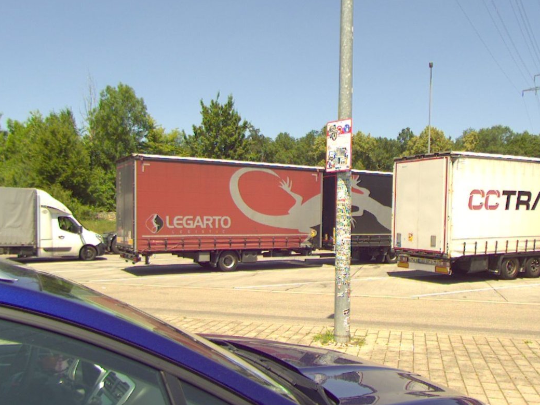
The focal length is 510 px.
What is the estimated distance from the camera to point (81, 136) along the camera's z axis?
152ft

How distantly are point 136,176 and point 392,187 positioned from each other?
877cm

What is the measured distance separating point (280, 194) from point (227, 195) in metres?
2.32

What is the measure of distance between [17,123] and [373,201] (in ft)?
116

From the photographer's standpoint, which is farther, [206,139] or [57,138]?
[206,139]

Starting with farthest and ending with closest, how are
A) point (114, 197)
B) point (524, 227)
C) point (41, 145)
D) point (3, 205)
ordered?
point (41, 145), point (3, 205), point (114, 197), point (524, 227)

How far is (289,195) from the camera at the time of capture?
20467mm

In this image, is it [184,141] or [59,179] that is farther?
[184,141]

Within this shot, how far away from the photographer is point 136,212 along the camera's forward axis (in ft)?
57.2

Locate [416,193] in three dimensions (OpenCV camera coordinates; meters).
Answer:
(4.82, -0.26, 16.84)

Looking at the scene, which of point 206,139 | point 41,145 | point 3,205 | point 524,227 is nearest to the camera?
point 524,227

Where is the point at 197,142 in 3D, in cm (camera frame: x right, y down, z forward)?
(-627, -496, 4492)

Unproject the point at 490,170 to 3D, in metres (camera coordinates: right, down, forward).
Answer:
(7.21, -1.00, 16.78)

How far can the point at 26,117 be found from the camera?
44.7 metres

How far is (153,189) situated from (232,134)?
27.3 meters

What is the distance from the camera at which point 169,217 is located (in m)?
18.0

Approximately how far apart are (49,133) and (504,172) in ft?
105

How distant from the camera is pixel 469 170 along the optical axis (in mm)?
16271

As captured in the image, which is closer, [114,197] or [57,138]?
[114,197]

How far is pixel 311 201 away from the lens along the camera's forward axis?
21.0 metres

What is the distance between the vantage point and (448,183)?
52.1ft

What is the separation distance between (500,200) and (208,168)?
10116 millimetres

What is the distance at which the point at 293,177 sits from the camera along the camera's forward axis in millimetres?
20643
